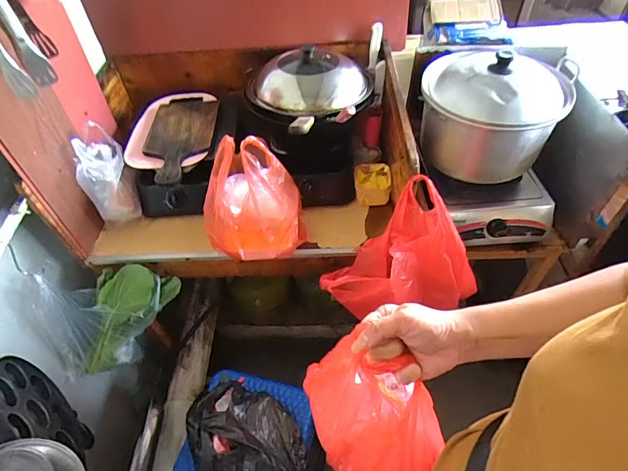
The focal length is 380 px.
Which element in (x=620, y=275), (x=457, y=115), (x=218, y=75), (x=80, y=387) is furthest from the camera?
(x=218, y=75)

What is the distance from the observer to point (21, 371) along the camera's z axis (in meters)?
0.872

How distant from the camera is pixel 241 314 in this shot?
1548 mm

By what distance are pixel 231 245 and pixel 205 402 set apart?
0.370 meters

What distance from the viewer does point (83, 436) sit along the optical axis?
93.9 centimetres

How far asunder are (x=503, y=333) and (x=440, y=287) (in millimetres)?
476

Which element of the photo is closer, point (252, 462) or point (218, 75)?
point (252, 462)

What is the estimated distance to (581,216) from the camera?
931 millimetres

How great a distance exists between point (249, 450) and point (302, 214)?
579mm

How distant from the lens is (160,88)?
1280 millimetres

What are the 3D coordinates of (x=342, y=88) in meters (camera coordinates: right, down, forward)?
(0.071, -0.372, 0.976)

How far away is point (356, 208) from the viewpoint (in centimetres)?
106.0

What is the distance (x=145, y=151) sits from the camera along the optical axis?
1005mm

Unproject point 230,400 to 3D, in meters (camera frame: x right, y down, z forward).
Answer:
(-0.192, 0.381, 0.885)

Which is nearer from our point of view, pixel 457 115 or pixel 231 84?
pixel 457 115

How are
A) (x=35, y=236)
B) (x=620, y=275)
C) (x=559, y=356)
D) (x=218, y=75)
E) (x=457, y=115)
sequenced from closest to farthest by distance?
1. (x=559, y=356)
2. (x=620, y=275)
3. (x=457, y=115)
4. (x=35, y=236)
5. (x=218, y=75)

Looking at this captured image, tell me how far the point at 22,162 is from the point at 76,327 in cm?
42.8

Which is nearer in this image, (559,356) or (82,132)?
(559,356)

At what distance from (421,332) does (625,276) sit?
21.4 cm

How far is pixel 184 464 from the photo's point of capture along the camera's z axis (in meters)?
0.925

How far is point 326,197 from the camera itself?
40.44 inches

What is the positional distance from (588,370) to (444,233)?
0.601 metres

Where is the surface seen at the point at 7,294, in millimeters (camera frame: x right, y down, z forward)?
(-697, 133, 873)
